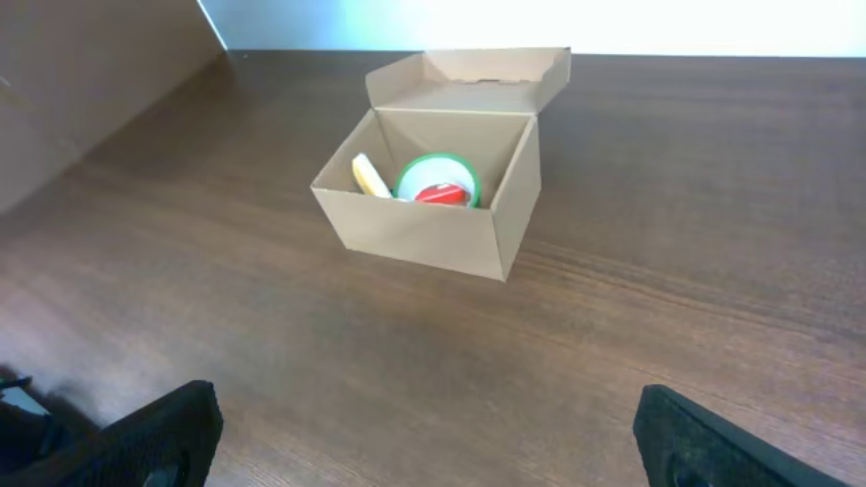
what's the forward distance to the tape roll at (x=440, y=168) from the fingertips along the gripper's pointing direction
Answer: 385 mm
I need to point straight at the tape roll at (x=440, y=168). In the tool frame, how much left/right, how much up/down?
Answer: right: 9 mm / down: 52 mm
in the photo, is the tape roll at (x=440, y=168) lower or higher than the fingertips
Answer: higher
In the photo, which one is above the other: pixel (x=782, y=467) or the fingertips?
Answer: the fingertips
